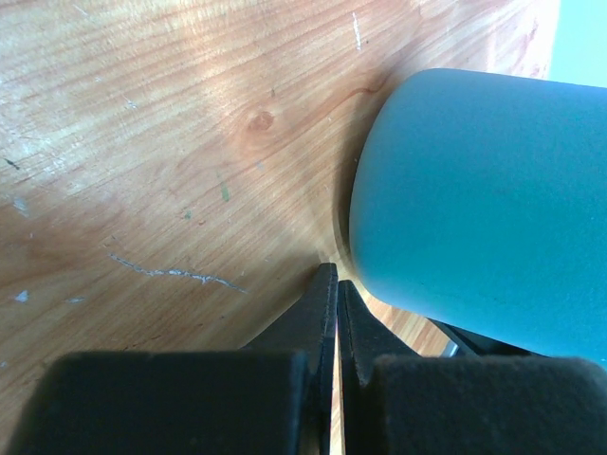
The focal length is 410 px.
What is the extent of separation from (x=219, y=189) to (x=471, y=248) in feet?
0.236

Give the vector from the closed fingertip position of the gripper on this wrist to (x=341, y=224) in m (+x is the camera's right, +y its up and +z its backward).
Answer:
(0.002, 0.021, -0.004)

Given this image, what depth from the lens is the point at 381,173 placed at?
13.0 centimetres

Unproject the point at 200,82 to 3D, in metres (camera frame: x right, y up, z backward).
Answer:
(-0.022, 0.031, -0.091)

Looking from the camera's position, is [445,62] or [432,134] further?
[445,62]

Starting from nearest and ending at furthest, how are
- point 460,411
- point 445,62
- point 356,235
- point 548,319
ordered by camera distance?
point 460,411
point 548,319
point 356,235
point 445,62

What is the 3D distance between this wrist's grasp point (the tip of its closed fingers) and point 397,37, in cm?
9.4

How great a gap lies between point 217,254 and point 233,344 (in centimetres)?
3.0

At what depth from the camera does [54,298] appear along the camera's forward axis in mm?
78

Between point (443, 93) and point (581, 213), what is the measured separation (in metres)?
0.058

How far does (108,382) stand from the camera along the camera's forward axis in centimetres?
3.4

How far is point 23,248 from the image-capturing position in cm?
7.2

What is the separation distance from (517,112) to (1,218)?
12.6 cm

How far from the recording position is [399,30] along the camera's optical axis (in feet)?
0.494

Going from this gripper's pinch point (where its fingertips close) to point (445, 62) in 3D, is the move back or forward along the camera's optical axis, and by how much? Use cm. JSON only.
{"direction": "forward", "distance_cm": 4.2}

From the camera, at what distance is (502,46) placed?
257 millimetres

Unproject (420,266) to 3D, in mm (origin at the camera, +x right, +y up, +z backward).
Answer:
(37, -12, -126)

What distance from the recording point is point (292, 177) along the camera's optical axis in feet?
0.404

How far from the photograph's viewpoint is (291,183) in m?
0.124

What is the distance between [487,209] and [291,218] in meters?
0.058

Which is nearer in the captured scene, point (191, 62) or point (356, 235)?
point (191, 62)

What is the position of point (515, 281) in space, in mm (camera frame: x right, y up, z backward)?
(60, -15, -110)

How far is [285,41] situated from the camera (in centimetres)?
10.7

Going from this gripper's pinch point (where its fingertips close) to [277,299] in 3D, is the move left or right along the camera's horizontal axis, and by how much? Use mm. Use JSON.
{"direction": "left", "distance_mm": 21}

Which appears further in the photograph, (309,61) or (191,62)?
(309,61)

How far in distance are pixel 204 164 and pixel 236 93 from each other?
19mm

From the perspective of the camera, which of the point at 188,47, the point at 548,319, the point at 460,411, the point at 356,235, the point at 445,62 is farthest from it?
the point at 445,62
